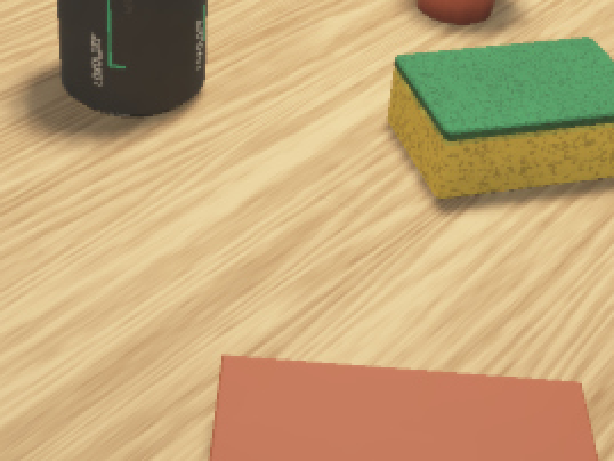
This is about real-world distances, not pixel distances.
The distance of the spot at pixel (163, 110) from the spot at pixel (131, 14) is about 60 mm.
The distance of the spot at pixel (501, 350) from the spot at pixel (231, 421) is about 133 mm.
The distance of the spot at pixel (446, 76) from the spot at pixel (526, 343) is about 151 mm.
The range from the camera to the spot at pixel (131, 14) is 566 mm.
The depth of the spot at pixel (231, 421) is 416 mm.
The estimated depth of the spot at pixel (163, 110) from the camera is 606 mm.
